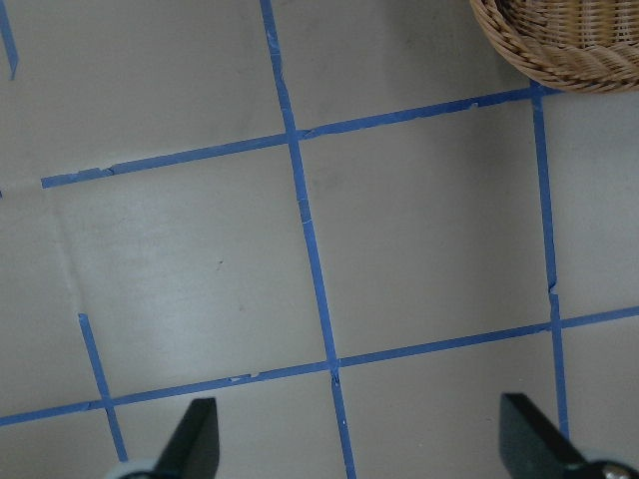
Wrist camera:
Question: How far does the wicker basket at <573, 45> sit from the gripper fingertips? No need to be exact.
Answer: 0.41 meters

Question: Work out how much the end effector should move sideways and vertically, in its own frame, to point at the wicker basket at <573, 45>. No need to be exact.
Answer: right by 0.21 meters, then up by 0.21 meters

